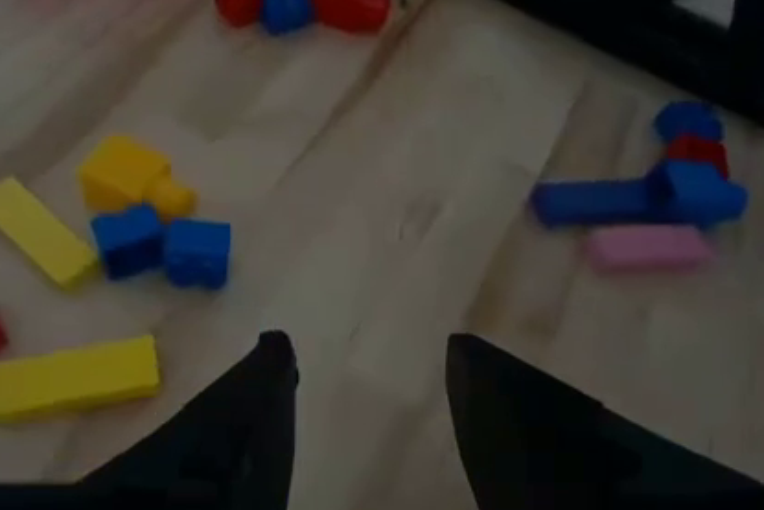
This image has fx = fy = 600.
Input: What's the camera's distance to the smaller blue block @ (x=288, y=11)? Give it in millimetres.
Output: 420 mm
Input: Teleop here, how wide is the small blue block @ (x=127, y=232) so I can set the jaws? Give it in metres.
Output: 0.030 m
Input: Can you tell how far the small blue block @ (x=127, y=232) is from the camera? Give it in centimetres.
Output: 29.2 cm
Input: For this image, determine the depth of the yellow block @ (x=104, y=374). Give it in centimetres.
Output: 27.1 cm
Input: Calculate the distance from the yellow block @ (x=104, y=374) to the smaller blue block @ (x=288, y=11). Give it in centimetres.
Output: 28.2 cm
